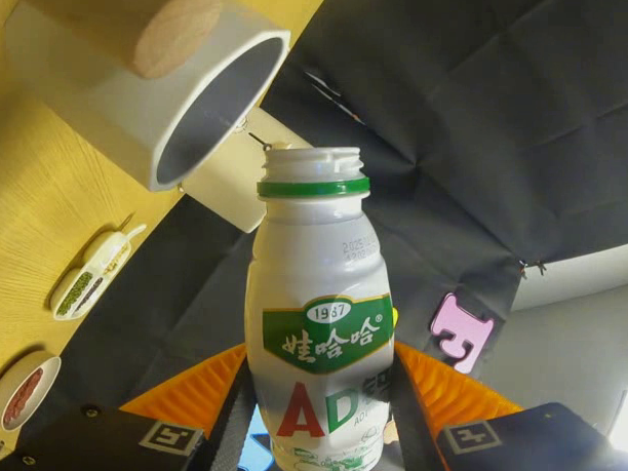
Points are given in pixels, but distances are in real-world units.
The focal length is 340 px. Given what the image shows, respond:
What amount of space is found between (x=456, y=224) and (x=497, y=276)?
1.368 feet

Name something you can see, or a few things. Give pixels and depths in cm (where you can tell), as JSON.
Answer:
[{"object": "white cup", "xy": [143, 93], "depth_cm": 10.8}, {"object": "small white container", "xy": [90, 276], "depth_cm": 40.5}, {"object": "bottle", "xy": [320, 313], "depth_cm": 10.2}, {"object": "round wooden handle", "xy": [113, 1]}, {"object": "small dish", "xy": [26, 391]}]

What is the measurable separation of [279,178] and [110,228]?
437mm

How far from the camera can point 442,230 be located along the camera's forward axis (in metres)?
1.36

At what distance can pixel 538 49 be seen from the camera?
2.049ft

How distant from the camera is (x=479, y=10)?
602 millimetres

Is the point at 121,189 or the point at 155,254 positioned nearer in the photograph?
the point at 121,189

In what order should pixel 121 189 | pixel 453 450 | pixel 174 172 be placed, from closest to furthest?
pixel 453 450
pixel 174 172
pixel 121 189

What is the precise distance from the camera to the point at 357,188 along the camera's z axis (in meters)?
0.10

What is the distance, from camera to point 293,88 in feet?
3.60

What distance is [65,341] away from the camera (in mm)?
527

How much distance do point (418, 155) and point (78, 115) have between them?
1.21 meters

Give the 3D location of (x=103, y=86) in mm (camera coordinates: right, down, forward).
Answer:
(-88, -68, 105)

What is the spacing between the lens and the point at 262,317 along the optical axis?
108 mm

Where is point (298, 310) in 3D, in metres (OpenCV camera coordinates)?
(-0.005, 0.027, 0.102)

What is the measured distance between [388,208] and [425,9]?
31.77 inches

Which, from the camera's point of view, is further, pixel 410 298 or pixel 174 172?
pixel 410 298

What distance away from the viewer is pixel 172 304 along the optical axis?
778 mm
